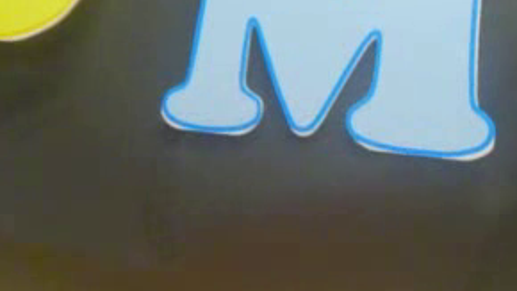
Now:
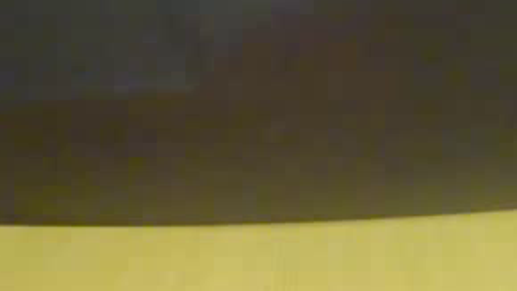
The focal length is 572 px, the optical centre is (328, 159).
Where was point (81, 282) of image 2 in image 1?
out of view
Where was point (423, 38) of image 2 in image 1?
[341, 260]
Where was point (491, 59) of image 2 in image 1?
[395, 284]
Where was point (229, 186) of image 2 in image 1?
out of view
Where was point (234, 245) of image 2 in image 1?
out of view
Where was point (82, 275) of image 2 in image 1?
out of view
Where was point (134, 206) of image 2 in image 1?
out of view
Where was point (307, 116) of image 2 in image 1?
out of view
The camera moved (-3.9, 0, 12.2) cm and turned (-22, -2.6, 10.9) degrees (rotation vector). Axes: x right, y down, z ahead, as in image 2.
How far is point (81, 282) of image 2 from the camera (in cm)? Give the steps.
Same point in image 1: out of view, so can't triangulate
Depth by eye ≈ 49.5 cm
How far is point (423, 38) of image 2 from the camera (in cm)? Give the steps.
Same point in image 1: (341, 260)
Lens distortion: too large to triangulate
Depth by eye ≈ 47.5 cm
